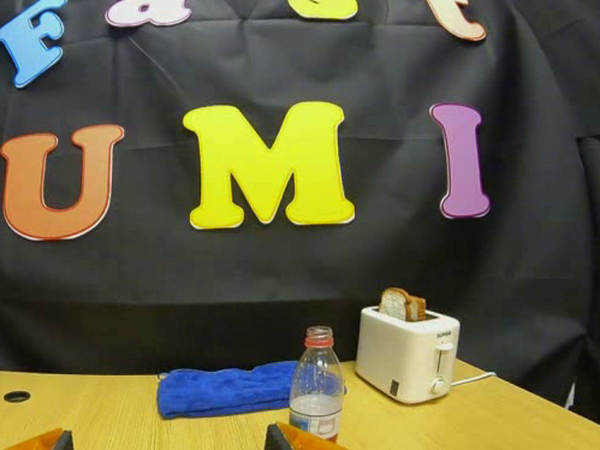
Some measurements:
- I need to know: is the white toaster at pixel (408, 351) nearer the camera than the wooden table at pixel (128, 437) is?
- Nope
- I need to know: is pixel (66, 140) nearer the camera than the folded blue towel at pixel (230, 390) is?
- Nope
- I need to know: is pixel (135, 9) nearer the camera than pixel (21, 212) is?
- Nope
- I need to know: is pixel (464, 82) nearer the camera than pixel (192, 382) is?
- Nope
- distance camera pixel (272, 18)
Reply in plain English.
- It's about 33.5 inches away.
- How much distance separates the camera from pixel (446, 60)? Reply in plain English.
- About 34.4 inches.
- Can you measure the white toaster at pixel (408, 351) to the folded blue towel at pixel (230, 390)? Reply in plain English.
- Straight line: 12.3 inches.
